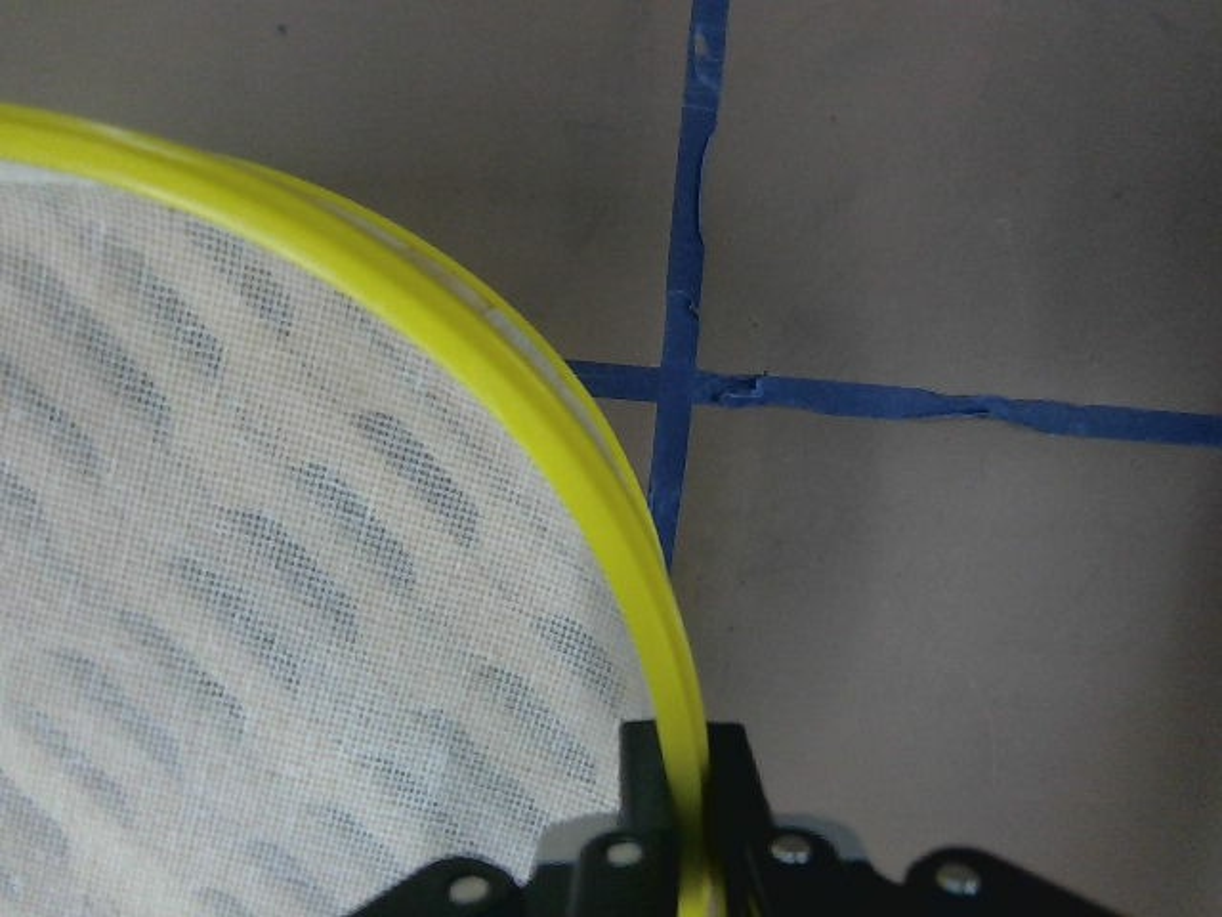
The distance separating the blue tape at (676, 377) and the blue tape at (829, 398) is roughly 5 centimeters.
